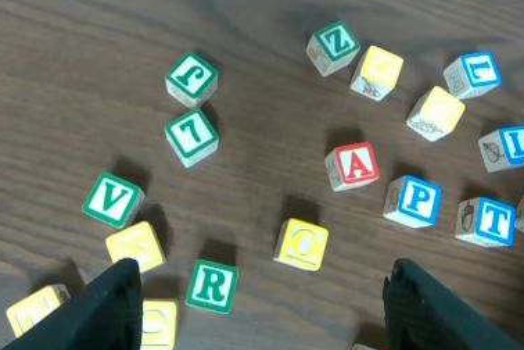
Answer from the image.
<question>If you cut the photo in half but wanted to keep the yellow block at (133, 243), which half would you throw away, left or right?</question>
<answer>right</answer>
<question>Would pulling the yellow block at (133, 243) toward the yellow-edged block at (31, 310) mean dragging it to the right in the image?</question>
<answer>no</answer>
